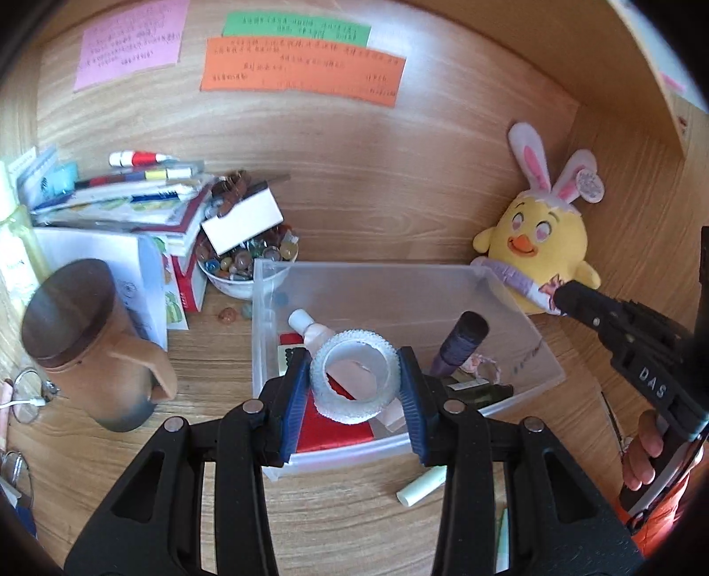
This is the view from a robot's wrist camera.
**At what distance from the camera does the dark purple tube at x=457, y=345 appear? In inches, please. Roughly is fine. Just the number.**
8

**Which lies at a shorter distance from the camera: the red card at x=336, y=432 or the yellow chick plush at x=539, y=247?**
red card

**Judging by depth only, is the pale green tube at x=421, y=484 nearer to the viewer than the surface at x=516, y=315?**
Yes.

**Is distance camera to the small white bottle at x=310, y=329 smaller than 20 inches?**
Yes.

